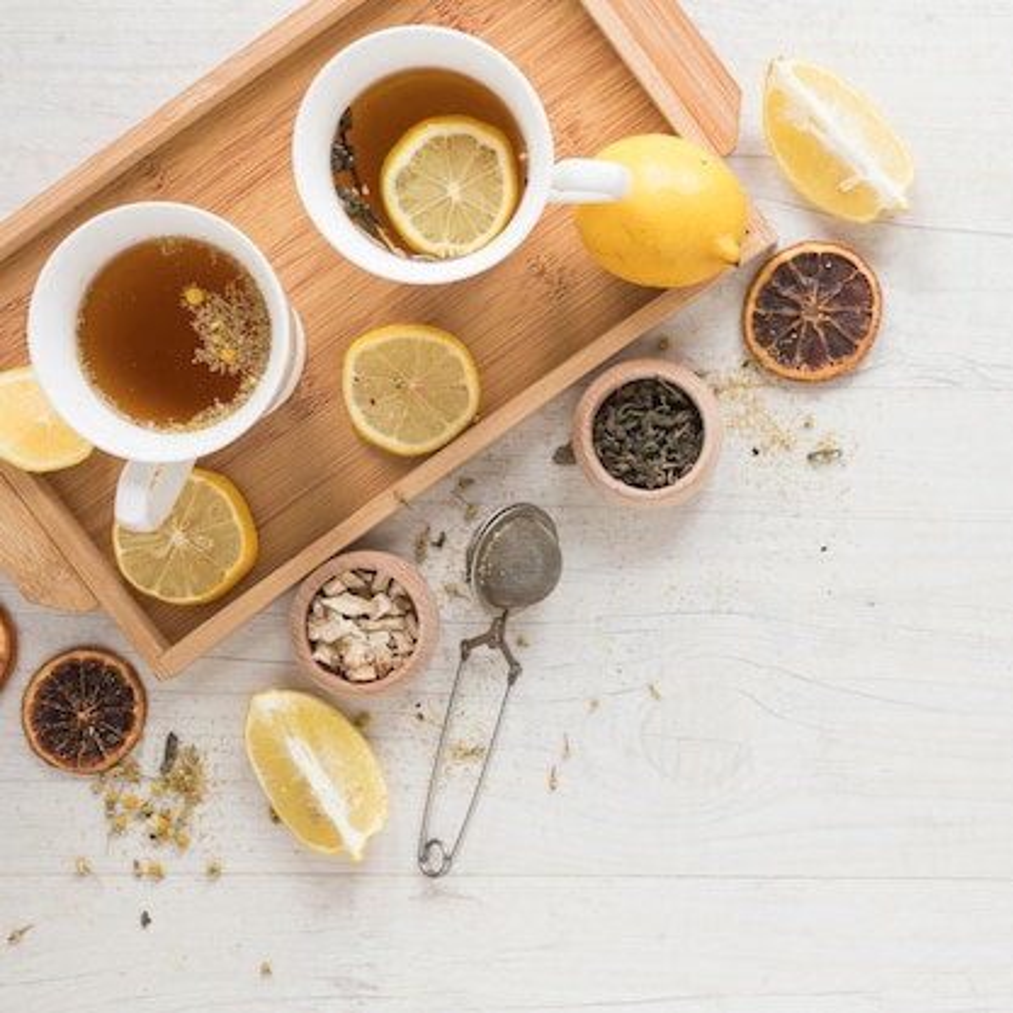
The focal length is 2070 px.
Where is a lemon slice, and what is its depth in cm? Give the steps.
Location: (317, 771)
Edges: (261, 693), (365, 844)
Size in pixels = sqrt((365 - 261)**2 + (844 - 693)**2) = 183 px
True size ~ 7.8 cm
Distance = focal length * true size / size in pixels = 2070 * 7.8 / 183 = 88.2 cm
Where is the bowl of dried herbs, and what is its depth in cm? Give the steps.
Location: (647, 433)
Edges: (576, 457), (717, 406)
Size in pixels = sqrt((717 - 576)**2 + (457 - 406)**2) = 150 px
True size ~ 6.3 cm
Distance = focal length * true size / size in pixels = 2070 * 6.3 / 150 = 86.9 cm
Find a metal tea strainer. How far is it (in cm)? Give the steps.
Location: (501, 586)
Edges: (428, 873), (530, 504)
Size in pixels = sqrt((530 - 428)**2 + (873 - 504)**2) = 383 px
True size ~ 16.2 cm
Distance = focal length * true size / size in pixels = 2070 * 16.2 / 383 = 87.6 cm
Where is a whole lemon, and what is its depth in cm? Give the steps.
Location: (666, 214)
Edges: (584, 244), (742, 188)
Size in pixels = sqrt((742 - 584)**2 + (244 - 188)**2) = 168 px
True size ~ 6.4 cm
Distance = focal length * true size / size in pixels = 2070 * 6.4 / 168 = 78.9 cm
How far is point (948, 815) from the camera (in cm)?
92.7
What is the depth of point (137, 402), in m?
0.783
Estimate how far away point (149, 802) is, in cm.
90.2
